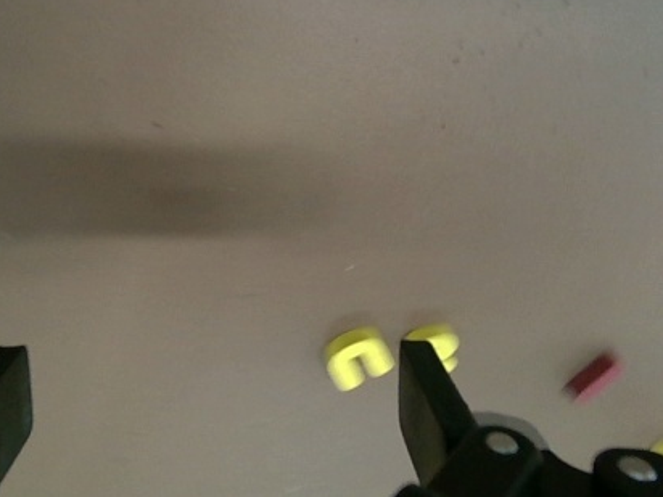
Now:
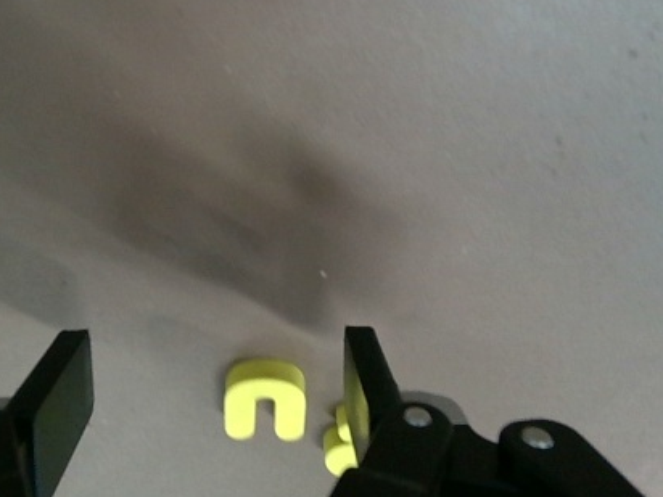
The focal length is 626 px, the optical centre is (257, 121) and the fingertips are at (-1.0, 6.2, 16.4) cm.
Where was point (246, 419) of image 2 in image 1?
[348, 375]
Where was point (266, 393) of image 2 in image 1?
[356, 352]
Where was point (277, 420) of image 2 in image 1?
[369, 366]
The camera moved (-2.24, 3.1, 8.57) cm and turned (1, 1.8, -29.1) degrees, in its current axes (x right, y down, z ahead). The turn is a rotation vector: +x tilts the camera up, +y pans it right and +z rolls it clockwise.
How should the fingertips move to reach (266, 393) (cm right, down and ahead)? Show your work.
In image 1: (356, 352)
Lens distortion: small
Corrected for the turn = (356, 352) rotated by (-1, -1.8, 29.1) degrees = (209, 378)
Shift in x = 209 − 266 = -57 px
Pixels from centre = 209 − 257 = -48 px
Depth = (focal length × move right − pixels from centre × move ahead) / shift = (626 × (-2.24) − (-48) × 8.57) / (-57) = (-1402.24 − (-411.36)) / (-57) = -990.88 / (-57) = 17.4 cm
Right of the camera = (x − centre x) × depth / focal length = (266 − 257) × 17.4 / 626 = 0.3 cm
Down from the camera = (y − centre y) × depth / focal length = (393 − 121) × 17.4 / 626 = 7.6 cm
Offset = (right, down, depth) − fingertips = (0.3, 7.6, 17.4) − (-1.0, 6.2, 16.4) = (1.3, 1.4, 1.0) cm
Between the fingers? maybe
